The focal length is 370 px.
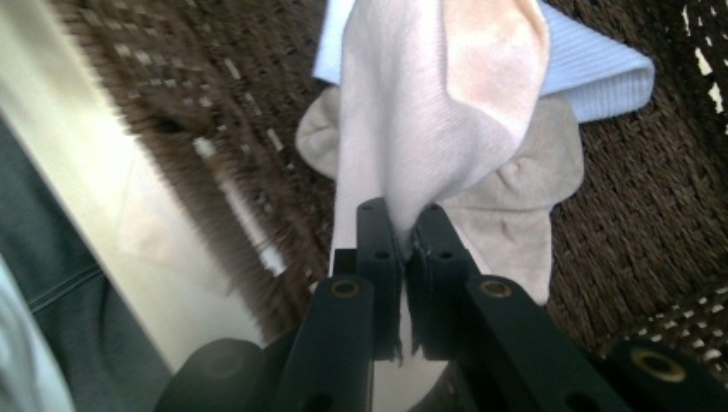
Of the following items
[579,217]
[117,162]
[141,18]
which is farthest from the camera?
[117,162]

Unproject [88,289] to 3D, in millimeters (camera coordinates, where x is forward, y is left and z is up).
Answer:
(379, 282, -86)

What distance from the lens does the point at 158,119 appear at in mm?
149

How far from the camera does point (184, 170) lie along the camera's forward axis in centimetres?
14.8

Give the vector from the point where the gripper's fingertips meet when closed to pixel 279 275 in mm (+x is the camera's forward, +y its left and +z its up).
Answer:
(63, 48, -26)

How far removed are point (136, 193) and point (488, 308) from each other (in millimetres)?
270

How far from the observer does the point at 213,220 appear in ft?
0.495

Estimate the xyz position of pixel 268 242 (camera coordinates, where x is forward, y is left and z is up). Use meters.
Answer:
(0.182, 0.046, -0.018)

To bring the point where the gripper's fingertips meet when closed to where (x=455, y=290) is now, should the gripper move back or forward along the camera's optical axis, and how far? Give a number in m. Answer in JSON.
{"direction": "back", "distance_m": 0.033}

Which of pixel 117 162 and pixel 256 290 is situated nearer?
pixel 256 290

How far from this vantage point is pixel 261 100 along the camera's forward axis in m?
0.242

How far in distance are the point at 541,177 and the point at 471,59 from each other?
0.418ft

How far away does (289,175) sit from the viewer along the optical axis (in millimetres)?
244

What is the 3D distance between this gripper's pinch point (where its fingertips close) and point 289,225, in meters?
0.104

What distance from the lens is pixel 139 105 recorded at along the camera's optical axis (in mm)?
144

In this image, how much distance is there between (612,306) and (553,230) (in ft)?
0.207

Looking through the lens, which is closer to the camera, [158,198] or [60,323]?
[158,198]

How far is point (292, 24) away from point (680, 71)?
235mm

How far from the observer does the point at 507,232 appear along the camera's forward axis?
8.59 inches

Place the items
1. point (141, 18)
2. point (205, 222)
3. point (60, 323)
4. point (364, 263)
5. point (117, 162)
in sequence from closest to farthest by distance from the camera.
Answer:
point (364, 263) < point (205, 222) < point (141, 18) < point (117, 162) < point (60, 323)

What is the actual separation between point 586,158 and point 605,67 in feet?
0.190

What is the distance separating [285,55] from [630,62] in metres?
0.194

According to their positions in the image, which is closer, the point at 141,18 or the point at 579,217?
the point at 141,18

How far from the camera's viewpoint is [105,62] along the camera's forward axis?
0.457ft

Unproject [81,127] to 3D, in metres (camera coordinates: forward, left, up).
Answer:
(0.262, 0.199, 0.055)

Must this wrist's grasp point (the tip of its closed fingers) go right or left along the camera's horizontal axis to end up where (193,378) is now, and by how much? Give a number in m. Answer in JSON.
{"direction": "left", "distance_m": 0.034}

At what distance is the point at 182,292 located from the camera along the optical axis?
0.890 feet
